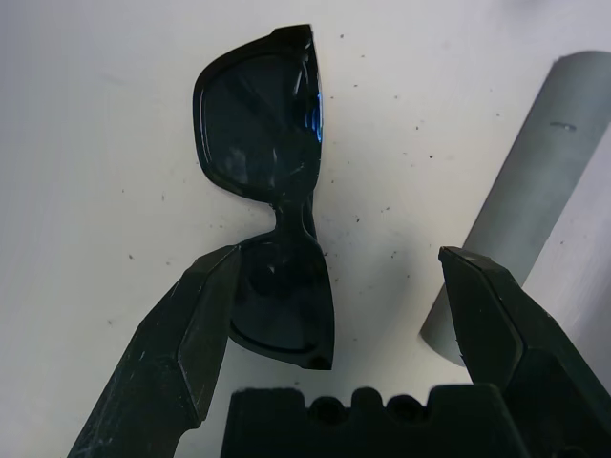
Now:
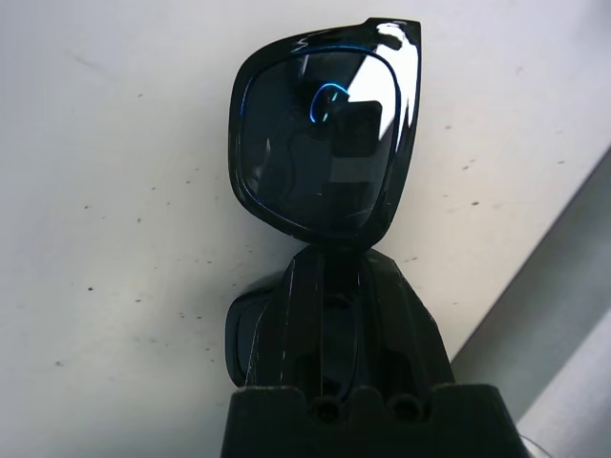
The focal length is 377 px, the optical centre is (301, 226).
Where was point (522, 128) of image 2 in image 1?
[458, 90]
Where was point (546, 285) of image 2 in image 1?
[501, 215]
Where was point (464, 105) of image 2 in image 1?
[406, 78]
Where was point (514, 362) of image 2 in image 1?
hidden
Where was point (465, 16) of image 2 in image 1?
[393, 10]
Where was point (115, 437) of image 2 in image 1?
hidden
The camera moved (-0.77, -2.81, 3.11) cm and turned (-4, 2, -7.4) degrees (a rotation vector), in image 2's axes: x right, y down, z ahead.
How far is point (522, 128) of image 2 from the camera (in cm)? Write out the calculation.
In image 1: (458, 90)
Lens distortion: small
Without the rotation = (458, 90) rotated by (4, -2, 7.4) degrees = (465, 83)
Parallax in x = 465 - 522 = -57 px
Pixels from centre = 465 - 301 = 164 px
Depth = (focal length * move right - pixels from centre * move ahead) / parallax = (377 * (-0.77) - 164 * 3.11) / (-57) = (-290.29 - 510.04) / (-57) = -800.33 / (-57) = 14.0 cm
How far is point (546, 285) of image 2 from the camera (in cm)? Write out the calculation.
In image 1: (501, 215)
Lens distortion: small
Without the rotation = (501, 215) rotated by (4, -2, 7.4) degrees = (486, 214)
Parallax in y = 214 - 285 = -71 px
Pixels from centre = 214 - 226 = -12 px
Depth = (focal length * move down - pixels from centre * move ahead) / parallax = (377 * (-2.81) - (-12) * 3.11) / (-71) = (-1059.37 - (-37.32)) / (-71) = -1022.05 / (-71) = 14.4 cm
